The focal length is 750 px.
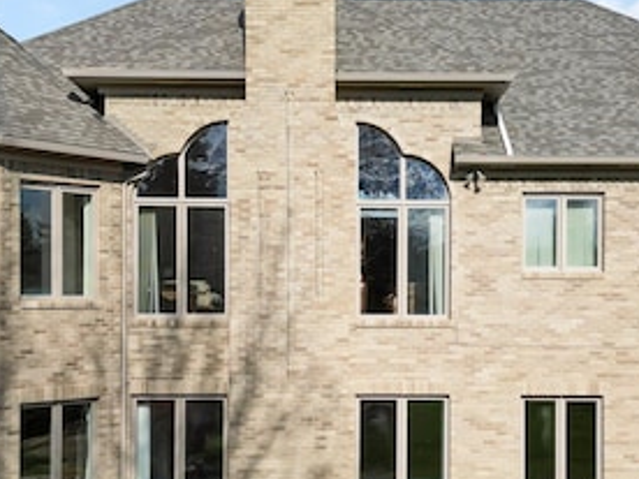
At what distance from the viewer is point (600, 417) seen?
1370 centimetres

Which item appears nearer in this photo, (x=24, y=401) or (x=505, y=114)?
(x=24, y=401)

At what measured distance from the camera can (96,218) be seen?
14248 millimetres

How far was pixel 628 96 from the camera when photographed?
15668 mm

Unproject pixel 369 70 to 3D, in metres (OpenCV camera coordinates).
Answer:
(0.96, -3.10, 14.26)

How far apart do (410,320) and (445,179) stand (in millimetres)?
2756

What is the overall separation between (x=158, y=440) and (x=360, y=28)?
374 inches

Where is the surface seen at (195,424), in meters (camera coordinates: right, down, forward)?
(-2.33, 3.54, 14.24)

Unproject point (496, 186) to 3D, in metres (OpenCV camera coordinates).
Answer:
(3.38, -0.99, 14.19)

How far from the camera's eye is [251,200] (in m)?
14.4

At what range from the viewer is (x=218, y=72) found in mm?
14227

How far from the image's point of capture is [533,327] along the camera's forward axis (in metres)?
13.9

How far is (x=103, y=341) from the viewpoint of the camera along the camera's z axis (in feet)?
45.8

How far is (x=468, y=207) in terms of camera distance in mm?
14212

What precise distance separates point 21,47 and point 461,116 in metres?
9.09

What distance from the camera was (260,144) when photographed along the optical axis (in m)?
14.4

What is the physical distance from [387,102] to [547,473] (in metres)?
7.66

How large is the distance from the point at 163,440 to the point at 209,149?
5597mm

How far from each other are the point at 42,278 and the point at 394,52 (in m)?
7.93
